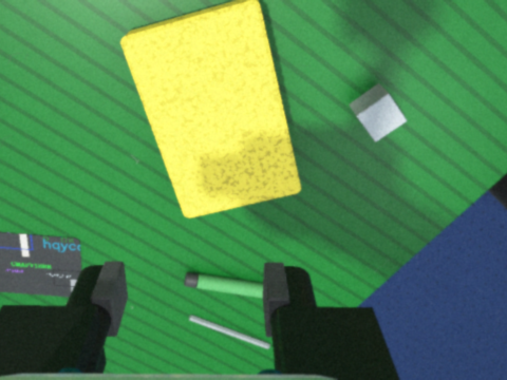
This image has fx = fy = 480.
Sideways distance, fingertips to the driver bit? 1 cm right
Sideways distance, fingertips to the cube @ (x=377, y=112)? 9 cm right
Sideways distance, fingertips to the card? 14 cm left
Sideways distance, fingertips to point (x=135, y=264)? 6 cm left
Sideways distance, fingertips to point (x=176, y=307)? 3 cm left
